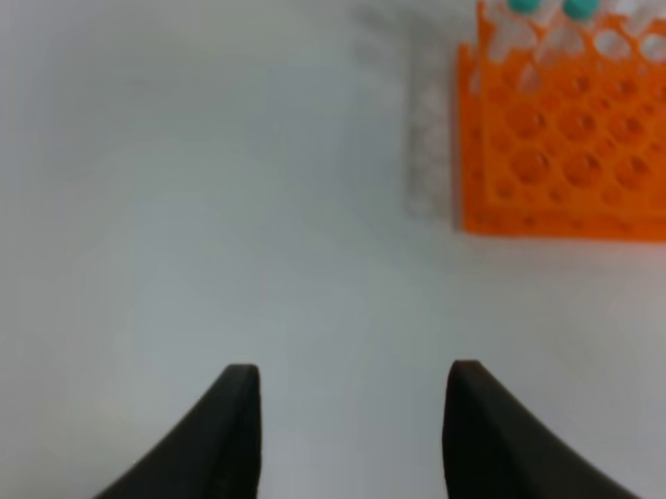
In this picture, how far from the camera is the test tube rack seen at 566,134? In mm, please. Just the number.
454
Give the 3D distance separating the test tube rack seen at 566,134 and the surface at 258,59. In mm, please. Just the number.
238
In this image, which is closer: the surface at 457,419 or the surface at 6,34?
surface at 457,419
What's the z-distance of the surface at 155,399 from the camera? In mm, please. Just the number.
388
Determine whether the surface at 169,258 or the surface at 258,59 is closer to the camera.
surface at 169,258
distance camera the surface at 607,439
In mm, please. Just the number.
417
